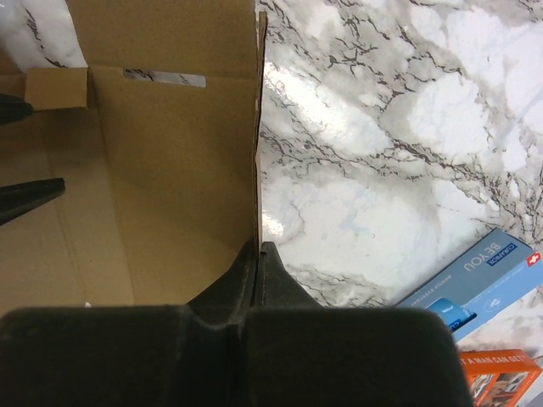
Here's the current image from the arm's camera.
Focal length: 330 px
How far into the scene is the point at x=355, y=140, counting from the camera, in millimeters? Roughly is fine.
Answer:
187mm or so.
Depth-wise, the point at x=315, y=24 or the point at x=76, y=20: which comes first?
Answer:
The point at x=76, y=20 sits closer.
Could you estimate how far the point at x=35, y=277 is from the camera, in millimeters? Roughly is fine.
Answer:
Close to 172mm.
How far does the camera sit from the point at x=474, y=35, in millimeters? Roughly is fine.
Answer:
It's roughly 177mm from the lens.
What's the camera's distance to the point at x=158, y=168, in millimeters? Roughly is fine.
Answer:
146mm or so.
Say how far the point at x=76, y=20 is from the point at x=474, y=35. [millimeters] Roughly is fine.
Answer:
193mm or so.
